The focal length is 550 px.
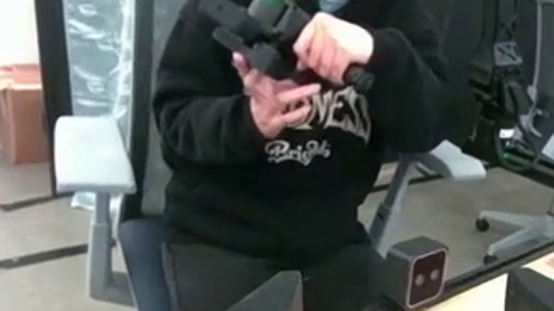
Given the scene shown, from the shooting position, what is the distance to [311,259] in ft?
2.351

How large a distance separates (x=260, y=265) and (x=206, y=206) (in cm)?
10.1

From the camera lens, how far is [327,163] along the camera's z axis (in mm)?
696

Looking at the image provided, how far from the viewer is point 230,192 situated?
703mm

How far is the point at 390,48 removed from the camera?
23.72 inches

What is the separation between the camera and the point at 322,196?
0.712 meters

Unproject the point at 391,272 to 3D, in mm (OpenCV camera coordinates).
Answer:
(90, 92, 423)

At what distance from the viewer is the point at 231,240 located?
2.329 feet

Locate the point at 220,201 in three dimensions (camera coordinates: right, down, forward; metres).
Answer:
(-0.068, 0.058, 0.708)

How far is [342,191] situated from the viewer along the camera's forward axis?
2.381 feet

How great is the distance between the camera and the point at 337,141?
687mm

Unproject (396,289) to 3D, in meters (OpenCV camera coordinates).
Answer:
(0.094, 0.106, 0.422)

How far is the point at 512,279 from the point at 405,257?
327 mm

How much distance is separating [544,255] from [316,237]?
0.285m

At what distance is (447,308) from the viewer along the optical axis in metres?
0.455
